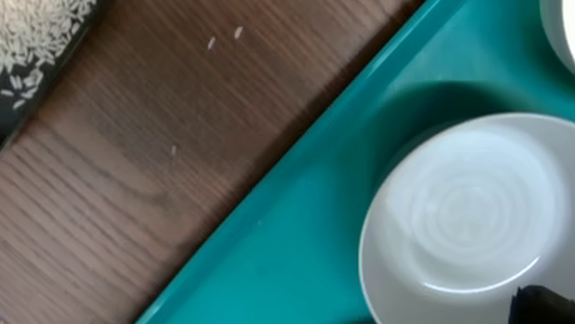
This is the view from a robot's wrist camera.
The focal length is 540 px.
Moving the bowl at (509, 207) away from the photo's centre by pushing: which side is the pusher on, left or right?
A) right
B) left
B)

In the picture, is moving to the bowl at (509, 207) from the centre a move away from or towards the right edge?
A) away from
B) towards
B)

